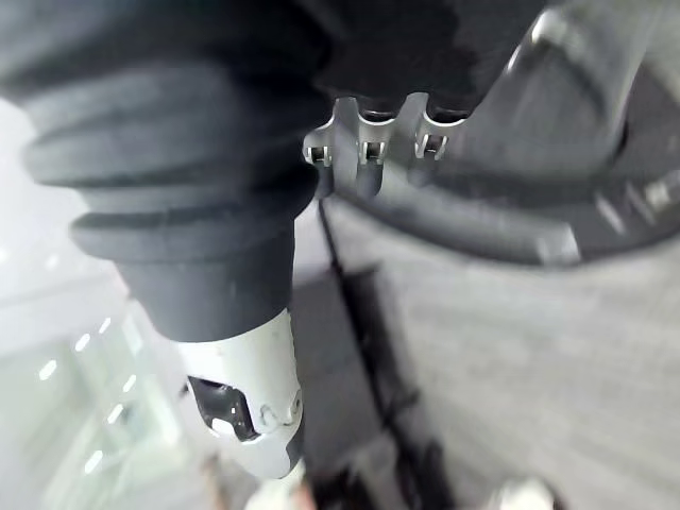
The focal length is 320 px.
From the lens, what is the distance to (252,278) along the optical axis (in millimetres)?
74

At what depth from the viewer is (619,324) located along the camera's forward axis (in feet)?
2.284

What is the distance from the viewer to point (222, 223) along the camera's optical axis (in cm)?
6.1

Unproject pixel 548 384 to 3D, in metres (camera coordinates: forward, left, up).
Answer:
(0.861, -0.588, -0.316)

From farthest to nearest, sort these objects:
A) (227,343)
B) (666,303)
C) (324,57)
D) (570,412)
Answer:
(570,412) > (666,303) > (227,343) > (324,57)

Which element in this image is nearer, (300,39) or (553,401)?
(300,39)

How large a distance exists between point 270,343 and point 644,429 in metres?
1.031

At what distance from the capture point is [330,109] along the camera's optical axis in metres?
0.066

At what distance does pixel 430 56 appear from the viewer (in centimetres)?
11.0

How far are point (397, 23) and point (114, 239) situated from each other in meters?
0.098

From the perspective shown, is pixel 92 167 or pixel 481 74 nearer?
pixel 92 167

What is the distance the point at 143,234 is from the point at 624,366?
39.10 inches

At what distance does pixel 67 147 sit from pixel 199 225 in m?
0.023

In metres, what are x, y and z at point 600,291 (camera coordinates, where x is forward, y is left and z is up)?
(0.699, -0.593, -0.054)

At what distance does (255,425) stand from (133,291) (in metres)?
0.082

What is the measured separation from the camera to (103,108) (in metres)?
0.047

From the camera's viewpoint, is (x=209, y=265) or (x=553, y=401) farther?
(x=553, y=401)

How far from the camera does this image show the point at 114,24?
0.038 metres

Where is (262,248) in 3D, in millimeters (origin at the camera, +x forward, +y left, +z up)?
(70, 15, 4)

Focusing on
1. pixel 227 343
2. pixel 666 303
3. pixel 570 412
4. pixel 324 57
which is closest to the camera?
pixel 324 57

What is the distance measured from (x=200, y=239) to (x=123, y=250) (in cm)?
1.5

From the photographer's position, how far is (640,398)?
72.0cm

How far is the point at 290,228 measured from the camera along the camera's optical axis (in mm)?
77
